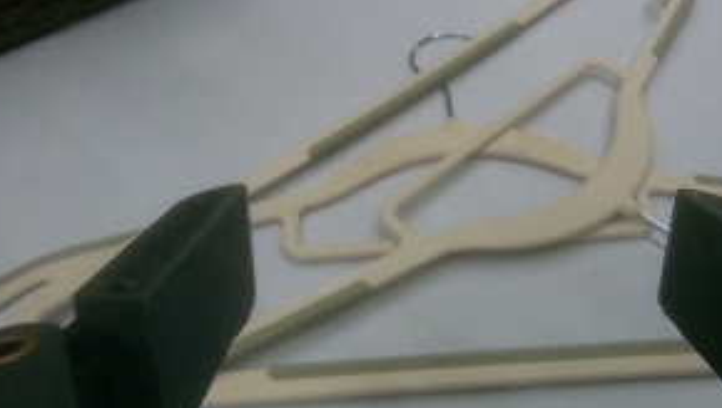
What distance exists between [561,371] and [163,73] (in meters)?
0.261

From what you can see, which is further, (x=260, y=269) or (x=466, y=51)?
(x=466, y=51)

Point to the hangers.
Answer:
(553, 202)

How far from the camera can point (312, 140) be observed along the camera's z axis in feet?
0.874

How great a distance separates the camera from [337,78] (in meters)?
0.297

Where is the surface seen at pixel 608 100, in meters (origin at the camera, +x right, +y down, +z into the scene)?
(0.127, -0.053, 0.265)

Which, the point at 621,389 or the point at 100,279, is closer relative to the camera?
the point at 100,279

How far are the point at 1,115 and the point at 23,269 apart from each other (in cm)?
11.5

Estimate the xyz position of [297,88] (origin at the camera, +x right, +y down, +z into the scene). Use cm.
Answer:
(-3.4, -6.3, 29.5)

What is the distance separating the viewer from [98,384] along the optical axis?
0.070 metres

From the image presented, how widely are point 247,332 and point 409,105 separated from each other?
13.8 cm

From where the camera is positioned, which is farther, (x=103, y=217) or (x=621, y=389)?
(x=103, y=217)

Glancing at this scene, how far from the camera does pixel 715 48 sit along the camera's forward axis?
28.1 centimetres

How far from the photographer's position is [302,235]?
0.233 meters

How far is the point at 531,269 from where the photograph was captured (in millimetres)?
210

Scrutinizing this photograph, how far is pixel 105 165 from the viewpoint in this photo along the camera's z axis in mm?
272

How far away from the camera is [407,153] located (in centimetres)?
25.4

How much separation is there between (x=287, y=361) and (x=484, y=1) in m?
0.251
